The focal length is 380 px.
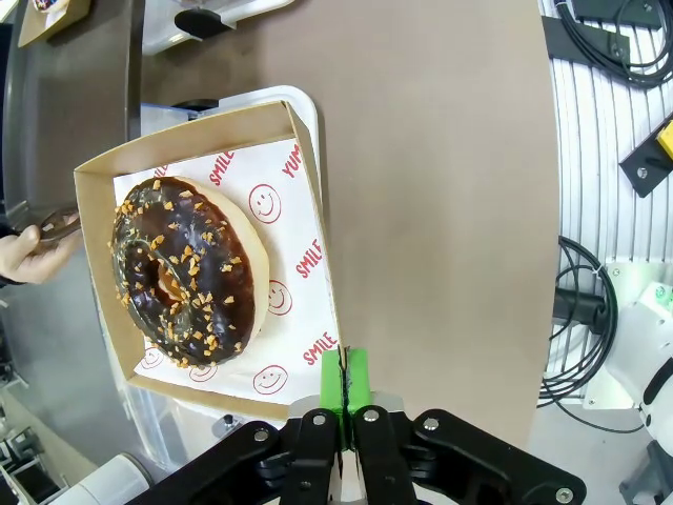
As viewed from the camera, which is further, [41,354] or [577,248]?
[41,354]

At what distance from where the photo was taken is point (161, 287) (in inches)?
6.51

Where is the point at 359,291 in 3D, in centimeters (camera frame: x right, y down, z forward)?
(2.7, 4.0, 44.1)

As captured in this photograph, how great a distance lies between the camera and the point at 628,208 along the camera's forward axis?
42.4 cm

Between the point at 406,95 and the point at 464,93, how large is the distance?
0.062 meters

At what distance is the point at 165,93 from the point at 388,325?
1.491ft

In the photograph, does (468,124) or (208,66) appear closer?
(468,124)

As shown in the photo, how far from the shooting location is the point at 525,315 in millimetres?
377

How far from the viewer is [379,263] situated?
42.6 cm

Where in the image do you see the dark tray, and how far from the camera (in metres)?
[63,104], 0.291 metres

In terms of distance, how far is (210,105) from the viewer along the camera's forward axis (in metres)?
0.419

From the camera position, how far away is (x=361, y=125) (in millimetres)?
401

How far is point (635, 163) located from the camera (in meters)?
0.397

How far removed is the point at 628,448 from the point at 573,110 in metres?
1.106

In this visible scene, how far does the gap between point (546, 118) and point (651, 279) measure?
0.306m

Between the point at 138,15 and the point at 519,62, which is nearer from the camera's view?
the point at 138,15

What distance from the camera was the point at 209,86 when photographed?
46.1cm

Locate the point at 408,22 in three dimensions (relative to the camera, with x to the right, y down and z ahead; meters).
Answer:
(0.079, -0.257, 0.356)
